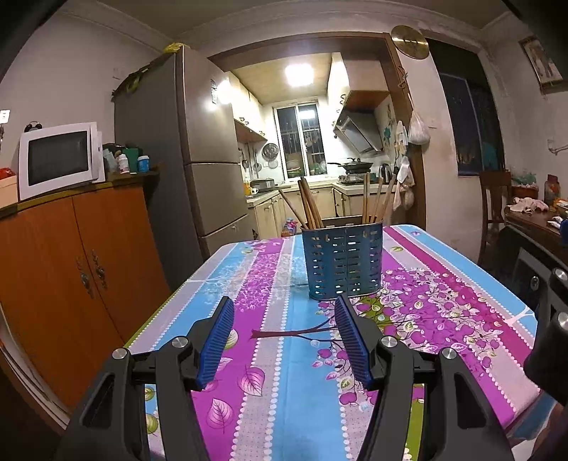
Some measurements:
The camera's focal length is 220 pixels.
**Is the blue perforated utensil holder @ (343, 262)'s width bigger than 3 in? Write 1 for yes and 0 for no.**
1

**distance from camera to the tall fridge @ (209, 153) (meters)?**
That's 1.040 m.

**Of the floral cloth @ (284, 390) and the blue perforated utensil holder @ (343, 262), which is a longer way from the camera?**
the blue perforated utensil holder

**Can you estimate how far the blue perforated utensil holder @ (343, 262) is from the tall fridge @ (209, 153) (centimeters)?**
It's about 96.6 cm.

